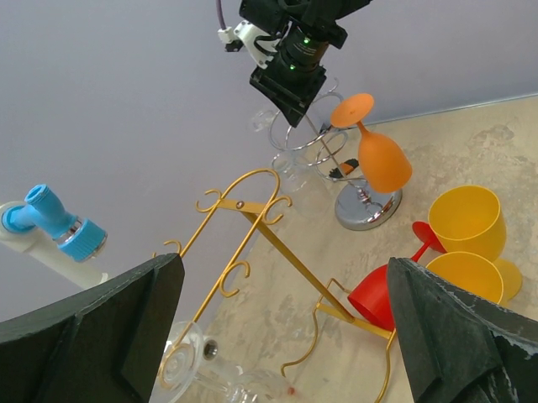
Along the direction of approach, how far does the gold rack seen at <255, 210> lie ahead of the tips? about 158 mm
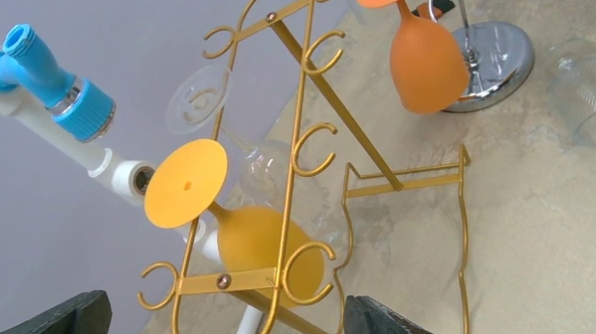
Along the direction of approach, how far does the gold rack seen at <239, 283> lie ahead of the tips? about 64 mm
